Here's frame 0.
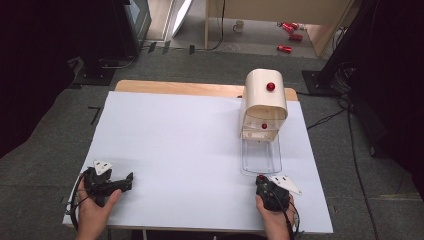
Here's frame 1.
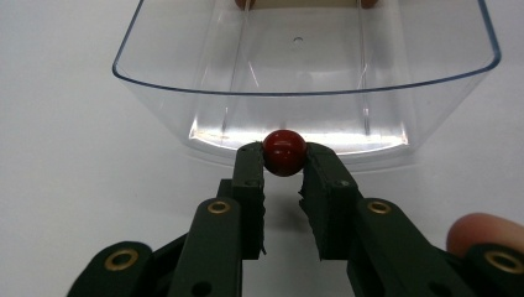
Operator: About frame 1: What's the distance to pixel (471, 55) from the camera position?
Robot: roughly 6.2 inches
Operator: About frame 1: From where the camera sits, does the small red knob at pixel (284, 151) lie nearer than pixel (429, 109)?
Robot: yes
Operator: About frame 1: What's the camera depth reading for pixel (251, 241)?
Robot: roughly 3.1 inches
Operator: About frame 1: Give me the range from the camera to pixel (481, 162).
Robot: roughly 4.7 inches
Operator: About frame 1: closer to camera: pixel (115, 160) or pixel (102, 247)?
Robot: pixel (102, 247)
